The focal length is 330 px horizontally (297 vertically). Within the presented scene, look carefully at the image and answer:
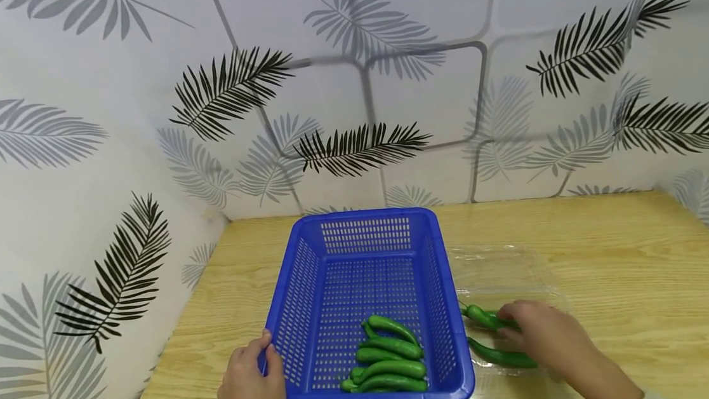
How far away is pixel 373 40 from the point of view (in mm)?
487

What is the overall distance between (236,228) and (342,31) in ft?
1.793

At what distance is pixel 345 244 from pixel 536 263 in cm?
35.7

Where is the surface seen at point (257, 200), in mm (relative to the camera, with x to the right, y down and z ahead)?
(-219, 2, 745)

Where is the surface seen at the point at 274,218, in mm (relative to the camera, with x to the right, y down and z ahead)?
(-197, 52, 817)

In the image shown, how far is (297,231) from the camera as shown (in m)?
0.610

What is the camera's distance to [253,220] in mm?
824

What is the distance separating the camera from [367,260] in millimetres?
653

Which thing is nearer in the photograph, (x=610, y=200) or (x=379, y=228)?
(x=379, y=228)

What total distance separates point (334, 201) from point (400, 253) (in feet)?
0.709

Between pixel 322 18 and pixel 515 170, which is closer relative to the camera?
pixel 322 18

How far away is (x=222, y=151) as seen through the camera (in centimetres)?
63.3

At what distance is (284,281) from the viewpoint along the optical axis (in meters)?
0.522

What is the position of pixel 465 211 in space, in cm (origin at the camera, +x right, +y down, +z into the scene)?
(24.8, 3.0, 73.0)

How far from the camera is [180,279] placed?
618 millimetres

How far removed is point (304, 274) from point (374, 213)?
17.4 cm

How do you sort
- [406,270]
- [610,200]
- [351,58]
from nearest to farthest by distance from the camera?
[351,58] → [406,270] → [610,200]

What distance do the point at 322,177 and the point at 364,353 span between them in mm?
392

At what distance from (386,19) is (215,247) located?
0.614m

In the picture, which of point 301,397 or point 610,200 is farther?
point 610,200

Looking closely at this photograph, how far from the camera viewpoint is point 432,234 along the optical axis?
553mm

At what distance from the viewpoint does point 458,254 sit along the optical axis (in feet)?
2.082

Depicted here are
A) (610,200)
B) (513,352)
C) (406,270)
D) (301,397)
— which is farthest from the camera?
(610,200)
